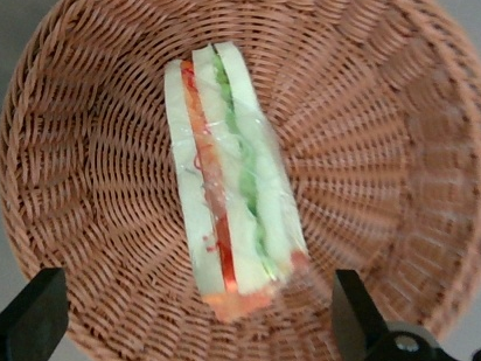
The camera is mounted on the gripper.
- Is less or more of the round orange-brown wicker basket at pixel column 93, row 68 found on the photo's left half than on its right half?
= more
- If this picture were projected onto a screen, which side would the round orange-brown wicker basket at pixel column 93, row 68 be on for the audience in front: right or left?
= left
